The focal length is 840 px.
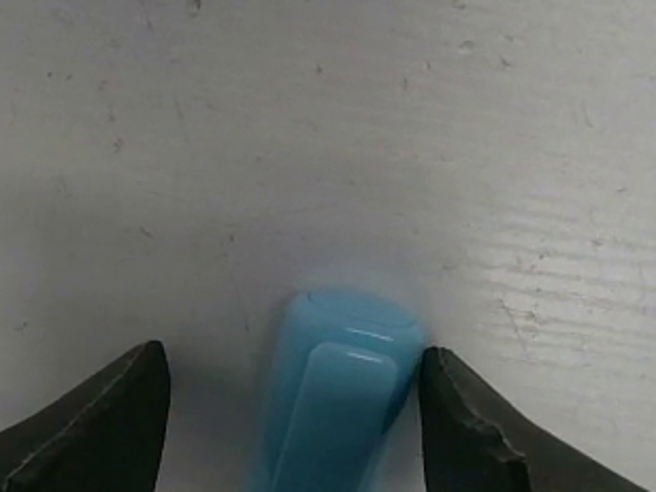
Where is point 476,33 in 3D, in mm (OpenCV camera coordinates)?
(23, -33, 133)

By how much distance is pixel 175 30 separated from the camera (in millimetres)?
132

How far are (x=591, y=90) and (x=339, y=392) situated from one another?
0.064 metres

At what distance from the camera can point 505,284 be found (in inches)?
5.72

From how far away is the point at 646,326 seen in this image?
148mm

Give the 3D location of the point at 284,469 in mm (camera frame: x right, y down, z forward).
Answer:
(-8, 39, 145)

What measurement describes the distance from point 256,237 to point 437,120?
3.6 centimetres

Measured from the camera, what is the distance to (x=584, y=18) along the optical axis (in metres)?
0.132

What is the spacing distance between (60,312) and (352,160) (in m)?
0.058

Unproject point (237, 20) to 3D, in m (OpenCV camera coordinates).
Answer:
(-0.014, -0.035, 0.132)

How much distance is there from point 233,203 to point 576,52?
0.199ft

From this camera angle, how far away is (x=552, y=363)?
15.0 cm

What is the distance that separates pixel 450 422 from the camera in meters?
0.114

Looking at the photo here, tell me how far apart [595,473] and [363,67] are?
0.073m

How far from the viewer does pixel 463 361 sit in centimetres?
14.9

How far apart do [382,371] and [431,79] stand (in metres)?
0.048

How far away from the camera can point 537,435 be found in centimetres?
10.2

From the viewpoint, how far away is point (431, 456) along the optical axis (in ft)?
0.437
